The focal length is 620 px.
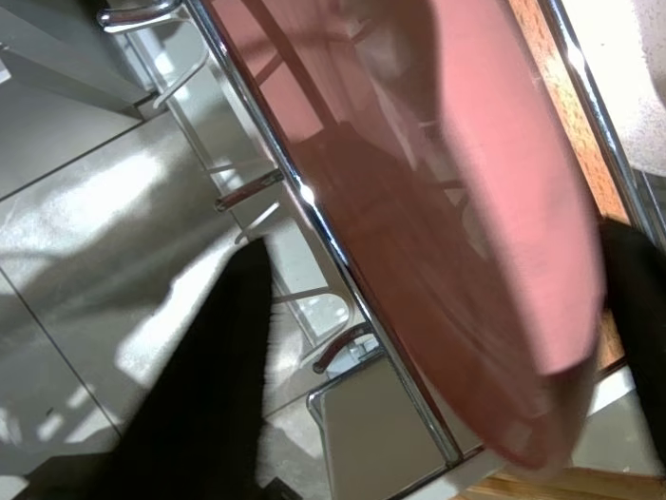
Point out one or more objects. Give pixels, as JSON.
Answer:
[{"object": "chrome wire", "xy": [315, 217]}]

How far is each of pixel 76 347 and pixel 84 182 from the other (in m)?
0.189

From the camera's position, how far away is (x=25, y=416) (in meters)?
0.751

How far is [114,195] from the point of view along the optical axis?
739 millimetres

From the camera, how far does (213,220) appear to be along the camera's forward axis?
752mm

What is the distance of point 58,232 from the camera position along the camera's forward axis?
738 mm

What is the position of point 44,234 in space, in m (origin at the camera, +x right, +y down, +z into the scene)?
(-0.323, -0.017, 0.737)

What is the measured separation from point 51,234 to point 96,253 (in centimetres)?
5.1

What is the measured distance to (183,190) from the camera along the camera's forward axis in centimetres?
74.7

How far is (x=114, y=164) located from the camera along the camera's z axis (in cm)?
73.3

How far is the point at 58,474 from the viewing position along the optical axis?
2.466ft

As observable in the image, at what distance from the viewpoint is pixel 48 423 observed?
75.1cm

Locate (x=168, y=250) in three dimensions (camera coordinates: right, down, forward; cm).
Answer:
(-19.1, 0.1, 75.3)
